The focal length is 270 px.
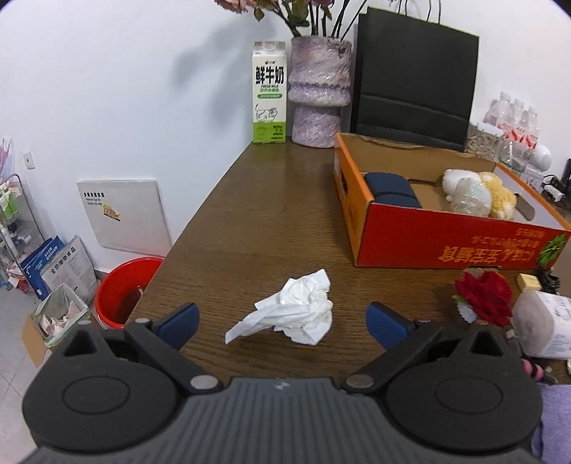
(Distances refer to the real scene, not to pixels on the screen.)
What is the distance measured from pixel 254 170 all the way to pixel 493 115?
629 millimetres

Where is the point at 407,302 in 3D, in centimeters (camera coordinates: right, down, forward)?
(11.1, 5.7, 21.4)

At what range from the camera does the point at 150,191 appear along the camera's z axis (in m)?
0.803

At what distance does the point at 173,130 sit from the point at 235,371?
2.326 ft

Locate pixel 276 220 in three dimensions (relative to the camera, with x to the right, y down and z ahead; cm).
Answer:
(-0.9, -2.1, 31.5)

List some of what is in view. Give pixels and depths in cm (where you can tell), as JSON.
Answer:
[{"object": "red bucket", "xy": [123, 289], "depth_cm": 89.0}, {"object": "milk carton", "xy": [269, 96], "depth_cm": 50.6}, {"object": "crumpled white tissue", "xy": [293, 309], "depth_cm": 17.5}, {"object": "white tub", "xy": [544, 327]}, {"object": "black paper bag", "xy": [414, 82], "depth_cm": 42.6}, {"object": "flower vase", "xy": [318, 96], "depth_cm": 46.5}]

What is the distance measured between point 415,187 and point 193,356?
40.6cm

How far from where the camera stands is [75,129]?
2.271ft

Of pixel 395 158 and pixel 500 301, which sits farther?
pixel 395 158

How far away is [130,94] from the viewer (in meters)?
0.613

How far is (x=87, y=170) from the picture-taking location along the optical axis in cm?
79.1

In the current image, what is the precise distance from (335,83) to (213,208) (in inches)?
13.60

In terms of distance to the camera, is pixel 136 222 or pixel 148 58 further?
pixel 136 222

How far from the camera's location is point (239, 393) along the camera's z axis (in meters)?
0.055

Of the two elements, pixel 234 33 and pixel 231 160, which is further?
pixel 231 160

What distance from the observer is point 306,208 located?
33.9 centimetres

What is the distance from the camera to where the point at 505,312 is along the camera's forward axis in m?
0.152

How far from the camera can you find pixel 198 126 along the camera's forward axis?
66.0 centimetres
